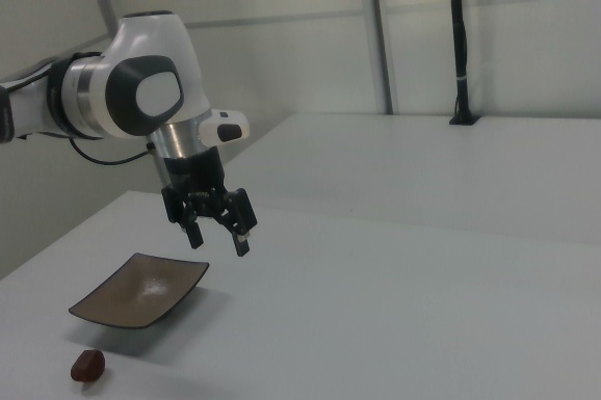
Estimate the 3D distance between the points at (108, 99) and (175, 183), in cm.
18.7
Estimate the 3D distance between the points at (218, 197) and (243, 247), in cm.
8.4
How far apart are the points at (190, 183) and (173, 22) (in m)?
0.209
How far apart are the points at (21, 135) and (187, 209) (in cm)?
25.2
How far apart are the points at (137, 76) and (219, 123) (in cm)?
14.4
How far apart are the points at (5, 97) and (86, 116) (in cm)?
8.6
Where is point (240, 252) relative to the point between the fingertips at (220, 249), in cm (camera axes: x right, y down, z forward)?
3.5, 0.5, -3.5
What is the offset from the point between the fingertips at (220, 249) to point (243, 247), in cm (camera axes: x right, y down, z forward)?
4.1, -0.3, -4.0
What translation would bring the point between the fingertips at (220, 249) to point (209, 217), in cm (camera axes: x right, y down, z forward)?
-0.9, -4.7, -4.3
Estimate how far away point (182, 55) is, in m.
0.792
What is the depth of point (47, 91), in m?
0.752
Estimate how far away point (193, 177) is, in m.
0.862
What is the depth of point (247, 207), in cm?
89.5
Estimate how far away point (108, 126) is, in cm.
73.4
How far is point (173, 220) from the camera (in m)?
0.962
